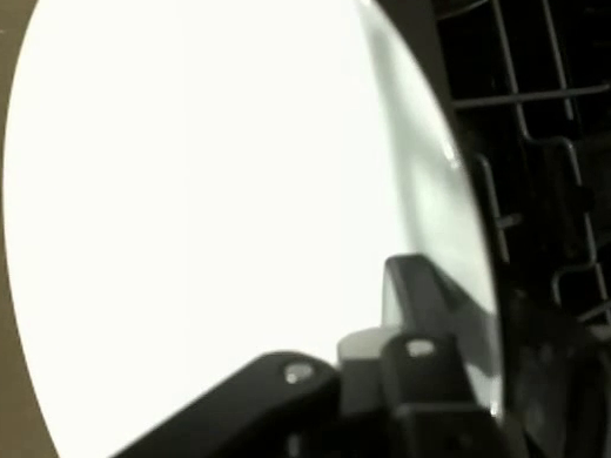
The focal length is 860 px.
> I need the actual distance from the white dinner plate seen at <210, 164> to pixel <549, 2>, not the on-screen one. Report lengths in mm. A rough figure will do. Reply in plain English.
The distance is about 294 mm.
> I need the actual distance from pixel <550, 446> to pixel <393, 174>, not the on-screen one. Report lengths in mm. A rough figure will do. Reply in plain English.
The distance is about 67 mm.
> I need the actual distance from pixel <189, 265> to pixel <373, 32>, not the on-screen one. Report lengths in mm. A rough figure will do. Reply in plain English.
The distance is about 101 mm.
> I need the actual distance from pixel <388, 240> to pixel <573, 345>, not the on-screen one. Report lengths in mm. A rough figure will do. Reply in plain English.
The distance is about 60 mm.
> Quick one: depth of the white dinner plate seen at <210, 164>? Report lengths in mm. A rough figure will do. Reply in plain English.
Roughly 231 mm.
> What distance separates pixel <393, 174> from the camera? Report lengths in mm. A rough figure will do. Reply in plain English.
Its depth is about 179 mm.
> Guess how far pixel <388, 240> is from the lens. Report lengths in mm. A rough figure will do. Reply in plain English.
183 mm.
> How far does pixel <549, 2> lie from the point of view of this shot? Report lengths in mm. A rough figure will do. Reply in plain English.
459 mm, roughly.
